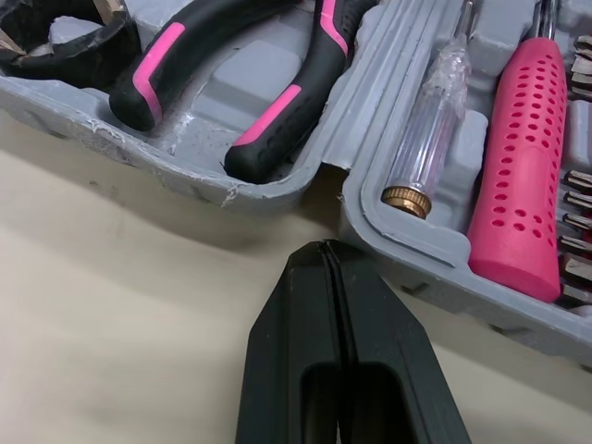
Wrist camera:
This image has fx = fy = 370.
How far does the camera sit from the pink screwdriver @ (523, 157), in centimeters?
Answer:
Looks like 10.0 centimeters.
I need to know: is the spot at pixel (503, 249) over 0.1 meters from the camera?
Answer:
No.
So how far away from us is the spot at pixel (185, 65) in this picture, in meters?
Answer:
It's roughly 0.107 meters from the lens.
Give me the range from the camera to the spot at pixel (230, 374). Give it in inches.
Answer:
It's about 3.3 inches away.
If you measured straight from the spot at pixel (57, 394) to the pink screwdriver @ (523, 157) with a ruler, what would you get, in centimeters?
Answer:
It comes to 13.0 centimeters.
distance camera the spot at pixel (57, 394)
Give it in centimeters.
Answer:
Its depth is about 8.0 centimeters.
